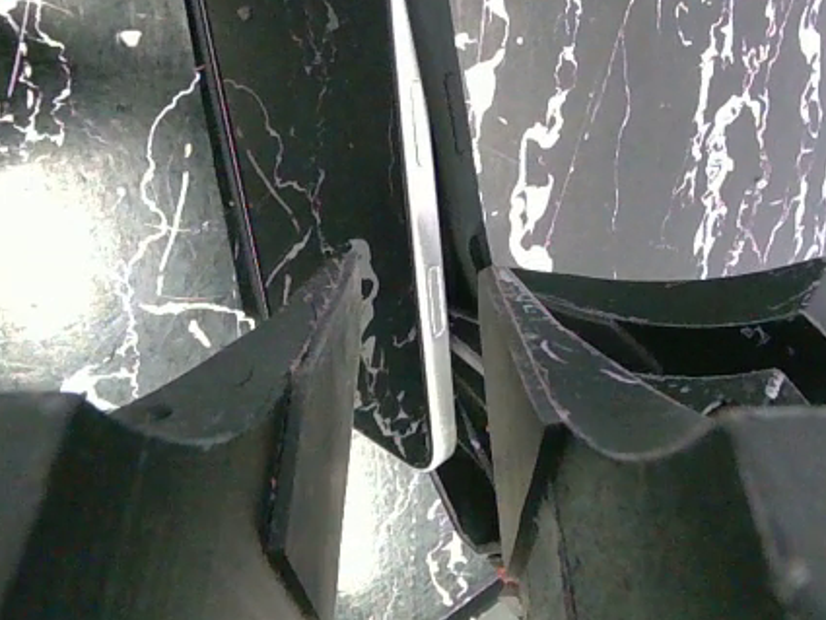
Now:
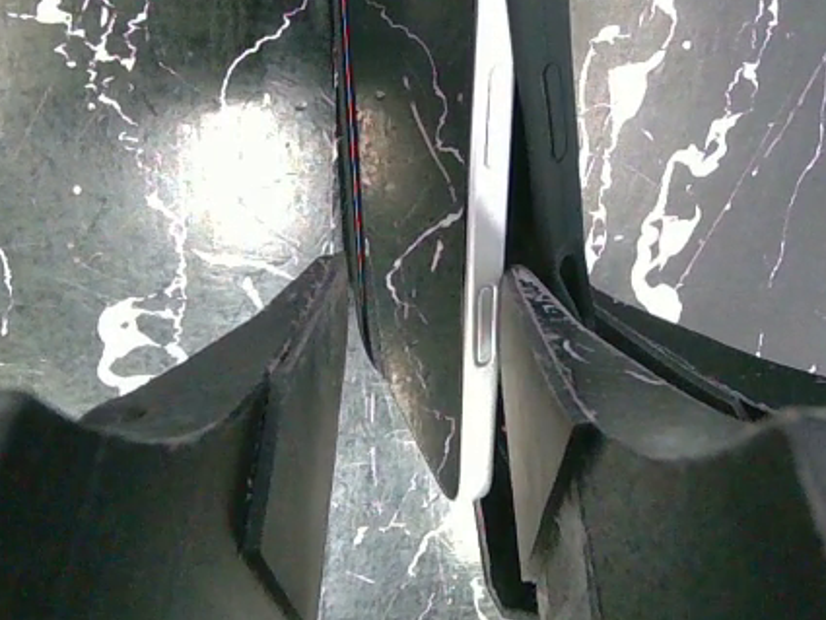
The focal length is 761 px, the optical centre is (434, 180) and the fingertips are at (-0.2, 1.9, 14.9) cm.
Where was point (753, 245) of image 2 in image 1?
[596, 197]
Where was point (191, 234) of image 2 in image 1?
[136, 290]
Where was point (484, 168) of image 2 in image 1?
[418, 168]
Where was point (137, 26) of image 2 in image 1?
[62, 102]
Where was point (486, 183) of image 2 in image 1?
[419, 183]
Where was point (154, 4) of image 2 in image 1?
[76, 79]
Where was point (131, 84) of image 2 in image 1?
[62, 159]
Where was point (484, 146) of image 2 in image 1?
[415, 150]
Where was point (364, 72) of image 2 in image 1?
[287, 106]
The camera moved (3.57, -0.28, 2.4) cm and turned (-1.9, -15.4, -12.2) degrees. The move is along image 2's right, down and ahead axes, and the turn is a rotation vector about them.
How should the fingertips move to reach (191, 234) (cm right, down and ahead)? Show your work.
Same point in image 1: (136, 290)
Lens distortion: small
With the camera's turn undone = (136, 290) rotated by (1.9, 15.4, 12.2) degrees = (341, 218)
Disparity in x = 341 - 191 = 150 px
Pixels from centre = 341 - 434 = -93 px
Depth = (focal length * move right - pixels from centre * move ahead) / disparity = (761 * 3.57 - (-93) * 2.4) / 150 = (2716.77 - (-223.2)) / 150 = 2939.97 / 150 = 19.6 cm
Right of the camera = (x - centre x) * depth / focal length = (191 - 434) * 19.6 / 761 = -6.3 cm
Down from the camera = (y - centre y) * depth / focal length = (234 - 180) * 19.6 / 761 = 1.4 cm
From the fingertips = (right, down, depth) - fingertips = (-6.3, 1.4, 19.6) - (-0.2, 1.9, 14.9) = (-6.1, -0.5, 4.7) cm
Between the fingers? no
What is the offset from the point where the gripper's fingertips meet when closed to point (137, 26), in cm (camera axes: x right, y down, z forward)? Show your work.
Same point in image 1: (62, 102)
Lens distortion: small
With the camera's turn undone = (62, 102) rotated by (1.9, 15.4, 12.2) degrees = (313, 34)
Disparity in x = 313 - 137 = 176 px
Pixels from centre = 313 - 434 = -121 px
Depth = (focal length * move right - pixels from centre * move ahead) / disparity = (761 * 3.57 - (-121) * 2.4) / 176 = (2716.77 - (-290.4)) / 176 = 3007.17 / 176 = 17.1 cm
Right of the camera = (x - centre x) * depth / focal length = (137 - 434) * 17.1 / 761 = -6.7 cm
Down from the camera = (y - centre y) * depth / focal length = (26 - 180) * 17.1 / 761 = -3.5 cm
From the fingertips = (right, down, depth) - fingertips = (-6.7, -3.5, 17.1) - (-0.2, 1.9, 14.9) = (-6.5, -5.4, 2.2) cm
Between the fingers? no
